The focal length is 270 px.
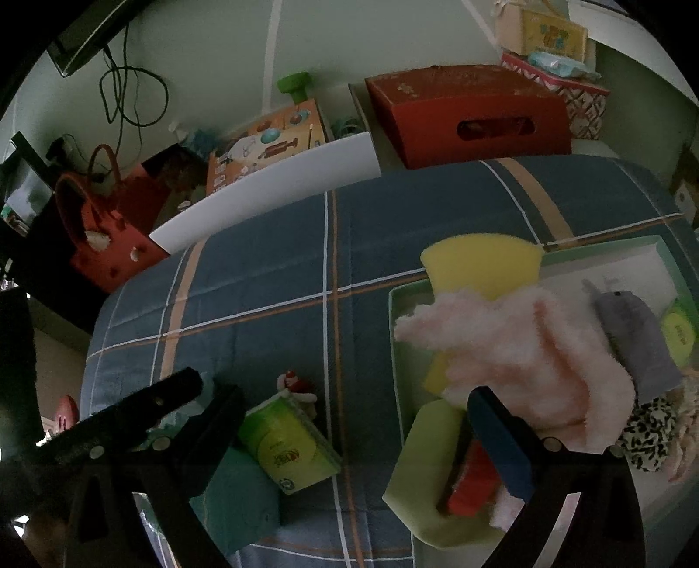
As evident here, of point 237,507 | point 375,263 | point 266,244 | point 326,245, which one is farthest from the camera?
point 266,244

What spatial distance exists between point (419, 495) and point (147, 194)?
58.8cm

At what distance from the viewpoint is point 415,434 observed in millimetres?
133

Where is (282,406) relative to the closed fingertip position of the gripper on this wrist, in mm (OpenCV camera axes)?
(-44, 22, 20)

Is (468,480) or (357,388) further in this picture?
(357,388)

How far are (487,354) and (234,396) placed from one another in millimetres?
107

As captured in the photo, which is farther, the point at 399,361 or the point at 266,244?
the point at 266,244

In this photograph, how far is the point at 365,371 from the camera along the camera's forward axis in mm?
192

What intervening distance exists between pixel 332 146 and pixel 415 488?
1.162ft

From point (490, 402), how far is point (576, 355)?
0.05 meters

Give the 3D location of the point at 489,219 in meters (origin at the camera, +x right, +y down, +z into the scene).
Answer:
(0.128, -0.085, 0.222)

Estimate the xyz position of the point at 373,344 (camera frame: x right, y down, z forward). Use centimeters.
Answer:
(1.5, 2.7, 20.0)

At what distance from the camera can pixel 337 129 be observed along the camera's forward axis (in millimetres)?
413

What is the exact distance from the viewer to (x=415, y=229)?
0.24m

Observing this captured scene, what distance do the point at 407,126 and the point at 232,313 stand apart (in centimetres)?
33.9

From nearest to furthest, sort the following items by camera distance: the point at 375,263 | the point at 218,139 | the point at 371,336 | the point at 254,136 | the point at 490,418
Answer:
the point at 490,418 < the point at 371,336 < the point at 375,263 < the point at 254,136 < the point at 218,139

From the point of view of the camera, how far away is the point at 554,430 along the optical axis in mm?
98

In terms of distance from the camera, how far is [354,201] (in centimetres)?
28.3

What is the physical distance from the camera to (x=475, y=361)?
0.378ft

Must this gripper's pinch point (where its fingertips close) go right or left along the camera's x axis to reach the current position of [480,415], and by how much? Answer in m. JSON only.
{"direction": "right", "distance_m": 0.048}

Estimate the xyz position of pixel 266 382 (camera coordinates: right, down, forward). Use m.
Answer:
(-0.072, 0.062, 0.210)

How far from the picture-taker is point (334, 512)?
0.15 metres

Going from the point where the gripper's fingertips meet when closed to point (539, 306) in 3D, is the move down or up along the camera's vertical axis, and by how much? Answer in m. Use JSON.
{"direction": "up", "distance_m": 0.037}

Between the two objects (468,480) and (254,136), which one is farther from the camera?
(254,136)

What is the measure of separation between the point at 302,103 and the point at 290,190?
8.31 inches

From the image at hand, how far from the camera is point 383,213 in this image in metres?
0.26

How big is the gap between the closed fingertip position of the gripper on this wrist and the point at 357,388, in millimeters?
63
